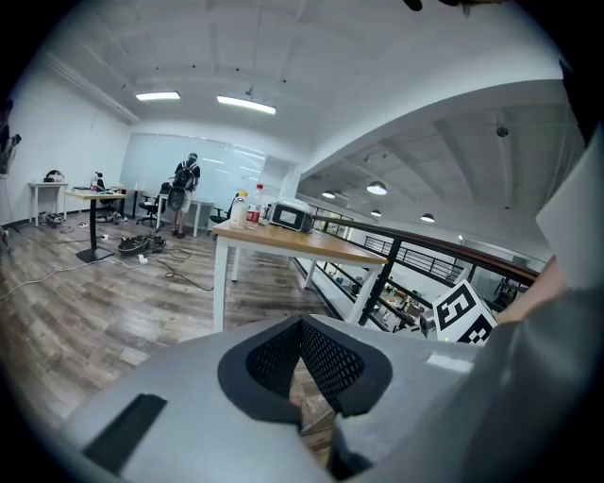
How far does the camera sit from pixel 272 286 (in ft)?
5.61

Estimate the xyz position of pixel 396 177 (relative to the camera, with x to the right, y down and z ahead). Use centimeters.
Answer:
(362.5, -250.9, 458.4)

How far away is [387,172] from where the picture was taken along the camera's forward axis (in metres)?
4.50

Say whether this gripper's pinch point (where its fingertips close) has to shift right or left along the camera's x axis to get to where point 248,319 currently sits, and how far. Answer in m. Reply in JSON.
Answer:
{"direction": "left", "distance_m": 0.444}

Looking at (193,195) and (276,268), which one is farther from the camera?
(193,195)

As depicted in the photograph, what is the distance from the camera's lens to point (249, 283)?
1.62 m

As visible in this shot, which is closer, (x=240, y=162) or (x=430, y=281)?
(x=240, y=162)

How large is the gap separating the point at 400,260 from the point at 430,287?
591.0cm

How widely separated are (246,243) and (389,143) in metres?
4.53

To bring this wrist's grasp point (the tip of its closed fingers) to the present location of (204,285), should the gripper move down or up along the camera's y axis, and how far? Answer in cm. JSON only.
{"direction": "down", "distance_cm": 38.2}

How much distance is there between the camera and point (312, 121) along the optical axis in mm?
3210

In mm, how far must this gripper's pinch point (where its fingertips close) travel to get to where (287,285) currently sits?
1807

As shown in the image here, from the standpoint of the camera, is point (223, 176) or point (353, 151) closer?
point (353, 151)

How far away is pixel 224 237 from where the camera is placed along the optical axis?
0.56m

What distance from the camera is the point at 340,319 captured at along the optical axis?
1.32 meters

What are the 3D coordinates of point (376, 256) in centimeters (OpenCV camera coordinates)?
(51.9, 8.8, 93.0)

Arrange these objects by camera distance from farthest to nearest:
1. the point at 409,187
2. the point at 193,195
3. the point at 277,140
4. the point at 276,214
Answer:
the point at 409,187 > the point at 277,140 > the point at 193,195 > the point at 276,214

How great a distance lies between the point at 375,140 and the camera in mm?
1518

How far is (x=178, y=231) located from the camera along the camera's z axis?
7.783 feet

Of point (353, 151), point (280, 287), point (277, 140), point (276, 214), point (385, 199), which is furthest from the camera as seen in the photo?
point (385, 199)

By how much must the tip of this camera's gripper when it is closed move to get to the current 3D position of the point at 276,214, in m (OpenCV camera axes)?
(-0.209, -0.281, 0.991)

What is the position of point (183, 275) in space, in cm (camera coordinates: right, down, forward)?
(-130.6, 36.0, 130.2)

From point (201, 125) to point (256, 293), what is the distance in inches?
179.90

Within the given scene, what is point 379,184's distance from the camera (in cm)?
325.8

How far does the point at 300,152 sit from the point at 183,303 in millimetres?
4283

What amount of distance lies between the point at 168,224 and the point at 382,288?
4.58 m

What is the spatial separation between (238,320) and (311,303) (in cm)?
82.5
